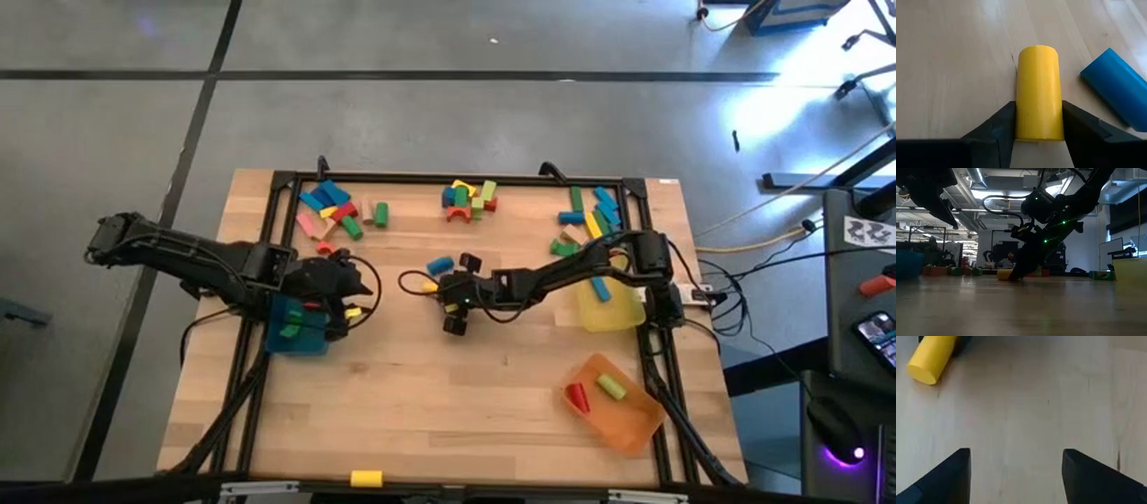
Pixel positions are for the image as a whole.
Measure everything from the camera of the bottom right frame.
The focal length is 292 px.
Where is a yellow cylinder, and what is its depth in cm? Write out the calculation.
Location: (933, 350)
Edges: (921, 341), (949, 357)
Size in pixels = sqrt((949 - 921)^2 + (357 - 341)^2) = 32 px
Actual size: about 3.0 cm
Distance = focal length * actual size / size in pixels = 292 * 3.0 / 32 = 27.4 cm
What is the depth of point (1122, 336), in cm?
29.9
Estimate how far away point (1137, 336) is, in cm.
30.0
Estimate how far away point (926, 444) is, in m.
0.25
